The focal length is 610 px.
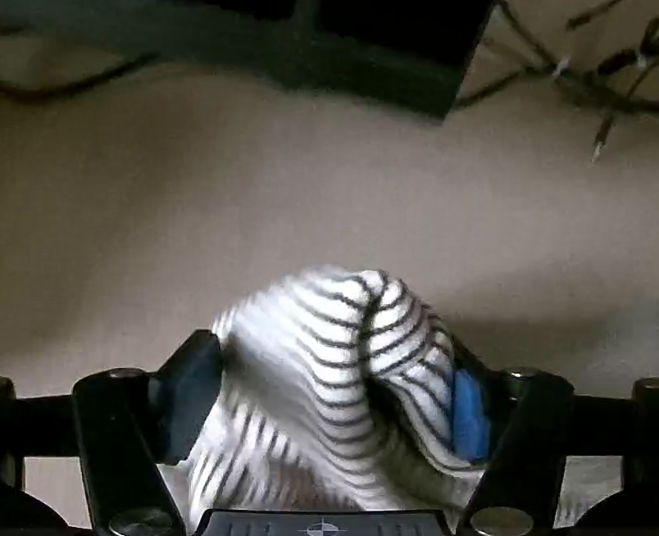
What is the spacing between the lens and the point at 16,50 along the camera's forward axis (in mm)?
268

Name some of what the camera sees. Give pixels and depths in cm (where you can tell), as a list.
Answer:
- striped garment (358, 378)
- beige desk (237, 188): 26.8 cm

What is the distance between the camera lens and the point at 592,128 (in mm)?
404

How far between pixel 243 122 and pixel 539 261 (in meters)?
0.17

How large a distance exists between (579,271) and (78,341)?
24.8 centimetres

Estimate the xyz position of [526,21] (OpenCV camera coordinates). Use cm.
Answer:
(13.3, -16.0, 37.0)

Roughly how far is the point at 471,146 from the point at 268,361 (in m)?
0.24

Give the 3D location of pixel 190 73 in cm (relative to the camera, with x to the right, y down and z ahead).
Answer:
(-7.3, -10.1, 30.4)

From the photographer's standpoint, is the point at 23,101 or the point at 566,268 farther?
the point at 566,268

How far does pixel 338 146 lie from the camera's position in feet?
1.01

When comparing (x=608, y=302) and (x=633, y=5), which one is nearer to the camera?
(x=608, y=302)

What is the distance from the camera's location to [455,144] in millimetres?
342

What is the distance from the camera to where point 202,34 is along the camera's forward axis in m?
0.17

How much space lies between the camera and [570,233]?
330 mm

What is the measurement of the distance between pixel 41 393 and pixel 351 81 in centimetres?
14.0

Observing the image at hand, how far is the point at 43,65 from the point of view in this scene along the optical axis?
0.27 meters

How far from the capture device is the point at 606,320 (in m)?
0.29

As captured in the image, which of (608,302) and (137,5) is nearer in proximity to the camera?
(137,5)
